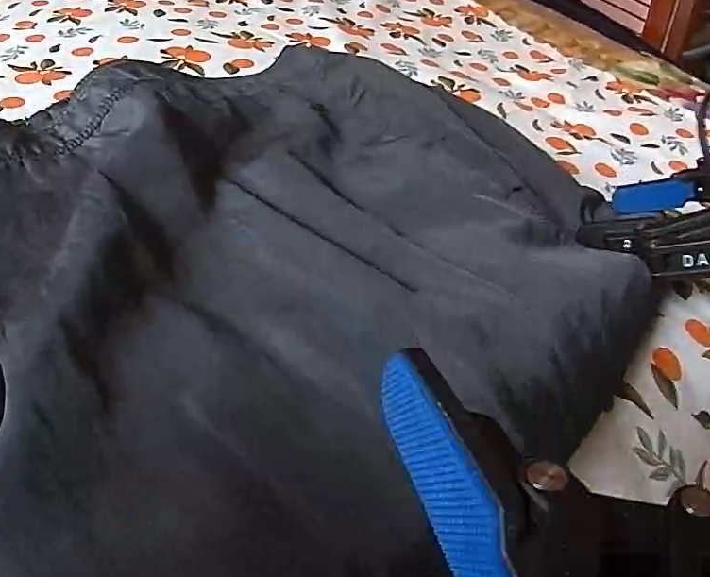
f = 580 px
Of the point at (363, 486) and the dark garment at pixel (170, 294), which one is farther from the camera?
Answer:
the dark garment at pixel (170, 294)
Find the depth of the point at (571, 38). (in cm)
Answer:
about 63.8 centimetres
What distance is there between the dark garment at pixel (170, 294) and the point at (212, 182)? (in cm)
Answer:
about 7.9 centimetres
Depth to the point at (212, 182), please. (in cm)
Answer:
about 26.6 centimetres
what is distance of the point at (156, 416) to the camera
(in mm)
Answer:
about 160 millimetres
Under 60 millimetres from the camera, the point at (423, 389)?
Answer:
nope
